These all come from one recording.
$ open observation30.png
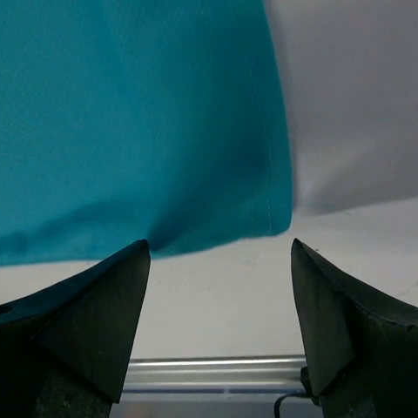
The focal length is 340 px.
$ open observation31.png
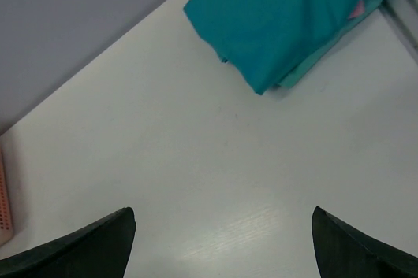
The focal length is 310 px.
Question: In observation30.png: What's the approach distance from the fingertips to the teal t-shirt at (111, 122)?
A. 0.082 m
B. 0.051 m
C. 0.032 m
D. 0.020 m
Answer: C.

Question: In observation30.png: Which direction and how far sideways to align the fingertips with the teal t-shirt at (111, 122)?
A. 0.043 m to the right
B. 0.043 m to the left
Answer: B.

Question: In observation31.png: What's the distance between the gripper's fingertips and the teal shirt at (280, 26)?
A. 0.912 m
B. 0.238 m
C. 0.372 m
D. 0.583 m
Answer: C.

